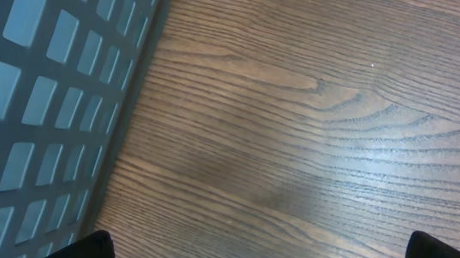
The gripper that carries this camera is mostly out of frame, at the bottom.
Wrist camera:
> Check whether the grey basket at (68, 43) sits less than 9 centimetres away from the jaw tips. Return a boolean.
False
